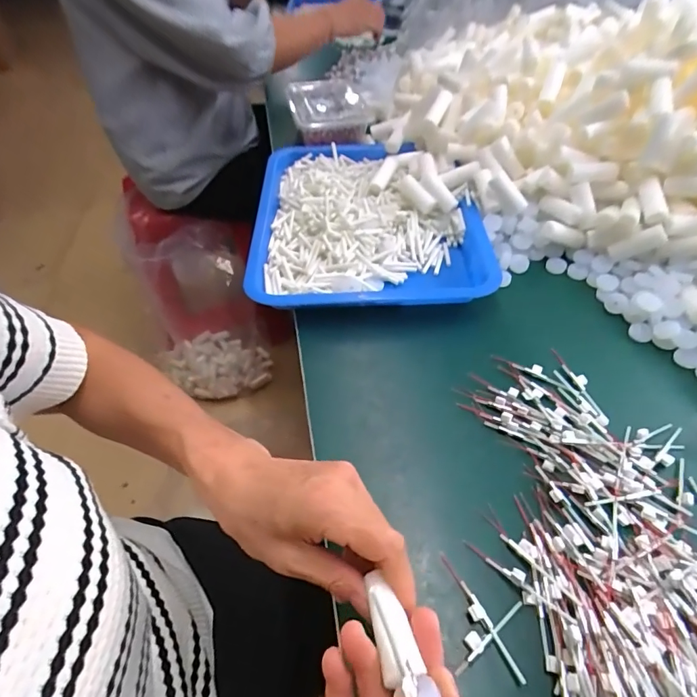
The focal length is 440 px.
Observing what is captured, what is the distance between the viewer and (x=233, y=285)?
115.2 centimetres

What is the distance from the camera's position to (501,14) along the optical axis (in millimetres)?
992

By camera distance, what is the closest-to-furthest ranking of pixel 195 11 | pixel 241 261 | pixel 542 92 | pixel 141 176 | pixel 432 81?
pixel 542 92 → pixel 432 81 → pixel 195 11 → pixel 141 176 → pixel 241 261

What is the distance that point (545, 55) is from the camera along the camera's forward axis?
1.773 ft

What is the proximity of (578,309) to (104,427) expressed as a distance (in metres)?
0.455

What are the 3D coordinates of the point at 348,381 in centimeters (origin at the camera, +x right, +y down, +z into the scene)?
(0.0, 3.1, 41.2)

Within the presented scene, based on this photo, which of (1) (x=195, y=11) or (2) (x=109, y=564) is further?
(1) (x=195, y=11)

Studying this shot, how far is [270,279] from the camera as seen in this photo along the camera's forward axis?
0.473 m

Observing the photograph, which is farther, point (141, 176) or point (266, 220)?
point (141, 176)

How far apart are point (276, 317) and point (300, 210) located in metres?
0.730

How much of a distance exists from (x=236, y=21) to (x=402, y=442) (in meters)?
0.787

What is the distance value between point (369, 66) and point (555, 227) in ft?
2.068

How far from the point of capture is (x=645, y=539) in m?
0.292

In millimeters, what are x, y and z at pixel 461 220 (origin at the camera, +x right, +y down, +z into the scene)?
(132, -150, 517)

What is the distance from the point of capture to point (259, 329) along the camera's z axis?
127.7 centimetres

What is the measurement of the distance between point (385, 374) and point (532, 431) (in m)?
0.135

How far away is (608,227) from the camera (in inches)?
18.29

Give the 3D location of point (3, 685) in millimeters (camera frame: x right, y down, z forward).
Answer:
(-144, 141, 185)

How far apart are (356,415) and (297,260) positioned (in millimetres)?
198

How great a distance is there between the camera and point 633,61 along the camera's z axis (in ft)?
1.500

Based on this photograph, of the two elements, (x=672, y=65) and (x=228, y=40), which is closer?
(x=672, y=65)

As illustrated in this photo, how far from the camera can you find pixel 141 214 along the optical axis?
1048mm

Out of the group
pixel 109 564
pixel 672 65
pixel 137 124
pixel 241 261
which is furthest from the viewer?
pixel 241 261
